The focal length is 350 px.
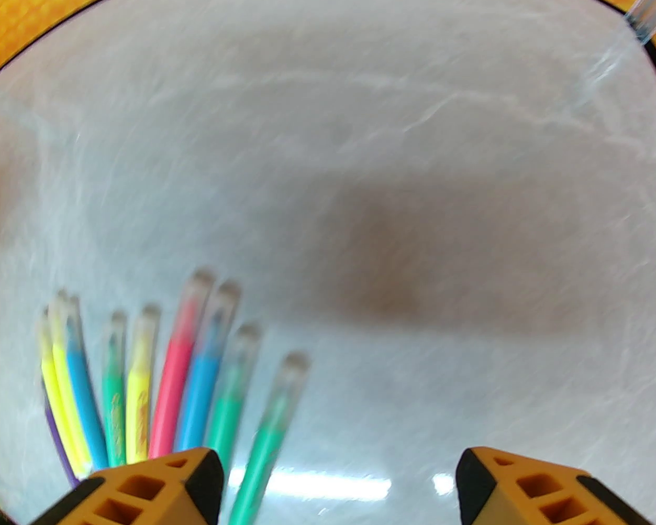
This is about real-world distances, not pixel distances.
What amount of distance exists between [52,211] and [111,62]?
0.514 feet

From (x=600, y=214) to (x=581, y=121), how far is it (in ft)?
0.256

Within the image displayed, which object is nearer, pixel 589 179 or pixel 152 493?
pixel 152 493

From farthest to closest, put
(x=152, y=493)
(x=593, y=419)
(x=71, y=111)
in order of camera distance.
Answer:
(x=71, y=111) > (x=593, y=419) > (x=152, y=493)

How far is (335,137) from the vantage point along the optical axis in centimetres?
21.0

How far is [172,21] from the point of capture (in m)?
0.248

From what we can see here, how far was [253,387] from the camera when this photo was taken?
7.53 inches

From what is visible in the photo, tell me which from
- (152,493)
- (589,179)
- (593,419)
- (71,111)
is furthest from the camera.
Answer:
(71,111)

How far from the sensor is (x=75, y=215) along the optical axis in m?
0.222

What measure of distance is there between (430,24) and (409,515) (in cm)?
35.4

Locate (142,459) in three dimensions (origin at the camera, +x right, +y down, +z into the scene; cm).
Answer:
(-12.6, 12.9, 18.1)

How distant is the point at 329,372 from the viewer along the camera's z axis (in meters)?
0.189

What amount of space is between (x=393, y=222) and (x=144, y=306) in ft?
0.540

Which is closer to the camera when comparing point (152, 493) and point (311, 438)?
point (152, 493)

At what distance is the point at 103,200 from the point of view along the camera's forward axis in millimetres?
220

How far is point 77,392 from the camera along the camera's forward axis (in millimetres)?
187

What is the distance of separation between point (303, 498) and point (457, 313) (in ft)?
0.476

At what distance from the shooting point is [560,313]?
0.183 m

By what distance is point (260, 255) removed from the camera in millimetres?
202

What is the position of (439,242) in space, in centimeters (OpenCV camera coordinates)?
(6.4, -1.2, 19.5)

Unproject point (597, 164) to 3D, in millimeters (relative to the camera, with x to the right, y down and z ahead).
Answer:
(201, -78, 194)

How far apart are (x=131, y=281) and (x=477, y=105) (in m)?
0.262
